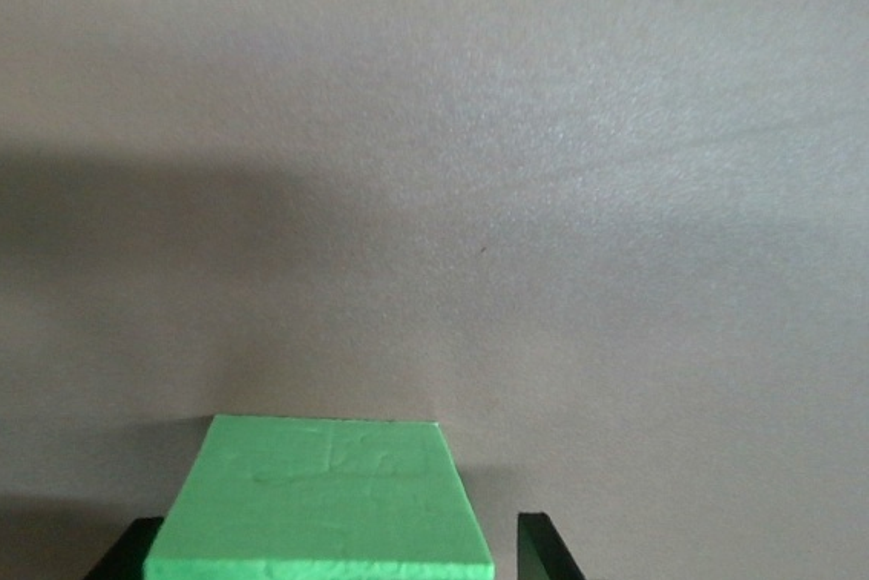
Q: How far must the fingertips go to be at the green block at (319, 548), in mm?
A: about 62 mm
